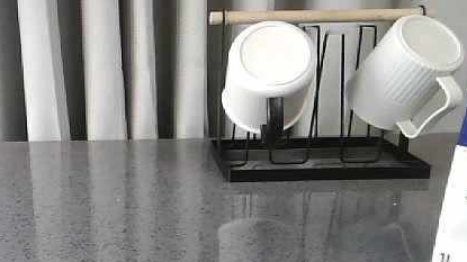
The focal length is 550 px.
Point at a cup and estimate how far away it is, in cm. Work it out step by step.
Position in the image: (412, 64)
Edge pixels: (374, 49), (450, 109)
Apparent span = √((450 − 374)² + (109 − 49)²) = 97 px
Actual span ≈ 9.7 cm
Distance = focal length × actual span / apparent span = 550 × 9.7 / 97 = 55.0 cm
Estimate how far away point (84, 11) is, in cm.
73.2
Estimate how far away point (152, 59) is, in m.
0.759
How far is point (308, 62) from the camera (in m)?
0.543
